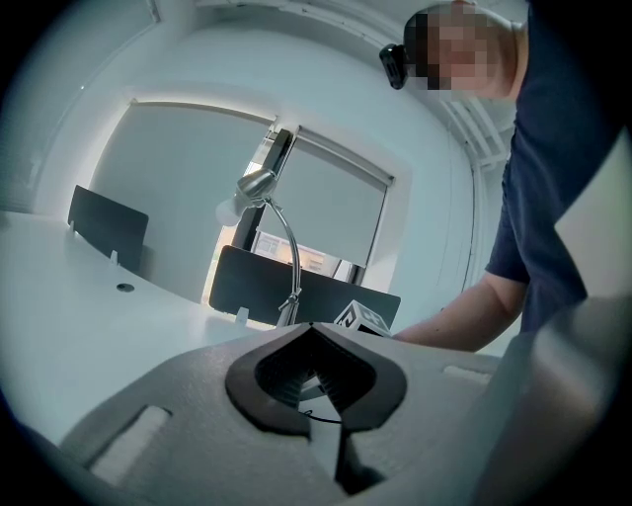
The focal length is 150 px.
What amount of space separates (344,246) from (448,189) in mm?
999

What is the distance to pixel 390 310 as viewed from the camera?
0.64 metres

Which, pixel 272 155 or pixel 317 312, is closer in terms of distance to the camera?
pixel 317 312

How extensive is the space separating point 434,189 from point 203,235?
4.644 ft

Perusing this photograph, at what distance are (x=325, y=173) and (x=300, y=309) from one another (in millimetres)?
746

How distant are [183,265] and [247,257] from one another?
416mm

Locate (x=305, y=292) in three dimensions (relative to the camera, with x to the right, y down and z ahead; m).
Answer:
(-0.035, 0.151, 0.538)

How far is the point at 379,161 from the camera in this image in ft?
2.68

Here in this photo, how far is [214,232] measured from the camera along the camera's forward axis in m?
0.62

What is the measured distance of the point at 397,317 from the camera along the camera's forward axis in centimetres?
75.8

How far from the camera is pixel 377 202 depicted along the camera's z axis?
926 mm

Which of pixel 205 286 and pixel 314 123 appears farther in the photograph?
pixel 314 123

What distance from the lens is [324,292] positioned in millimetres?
554

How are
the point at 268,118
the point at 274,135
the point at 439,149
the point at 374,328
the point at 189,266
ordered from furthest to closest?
the point at 439,149, the point at 274,135, the point at 268,118, the point at 189,266, the point at 374,328

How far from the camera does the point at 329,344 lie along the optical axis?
83mm

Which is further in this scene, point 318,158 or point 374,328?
point 318,158

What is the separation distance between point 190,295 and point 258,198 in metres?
0.71

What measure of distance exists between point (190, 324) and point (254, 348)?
475 millimetres

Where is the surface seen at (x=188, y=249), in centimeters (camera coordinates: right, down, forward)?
(-60.3, -0.8, 58.3)

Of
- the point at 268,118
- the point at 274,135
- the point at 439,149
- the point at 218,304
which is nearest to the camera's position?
the point at 218,304

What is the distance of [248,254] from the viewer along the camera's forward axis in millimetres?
481

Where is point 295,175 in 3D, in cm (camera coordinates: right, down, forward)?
(-10.9, -42.7, 78.2)

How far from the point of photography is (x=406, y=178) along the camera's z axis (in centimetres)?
80.2
